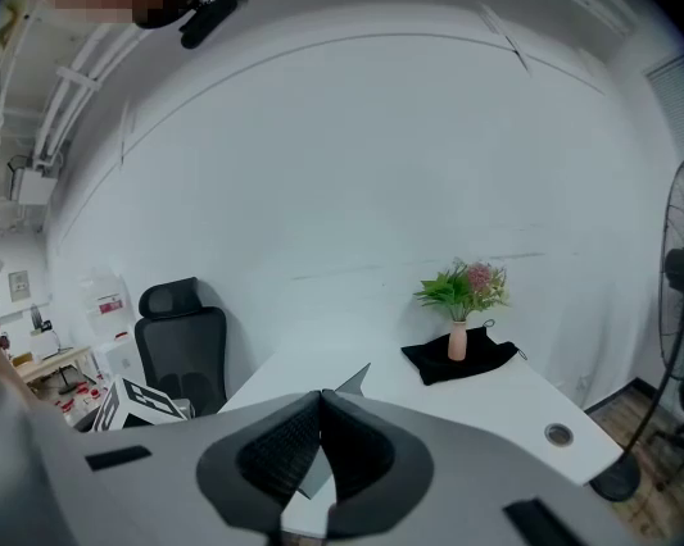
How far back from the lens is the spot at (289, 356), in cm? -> About 68.7 cm.
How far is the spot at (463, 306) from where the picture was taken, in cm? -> About 53.1 cm.
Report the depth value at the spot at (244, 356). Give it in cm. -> About 74.9 cm.
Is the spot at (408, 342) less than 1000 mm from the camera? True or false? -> True.
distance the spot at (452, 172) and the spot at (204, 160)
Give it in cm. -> About 99.3 cm.
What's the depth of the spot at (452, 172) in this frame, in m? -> About 0.608 m.
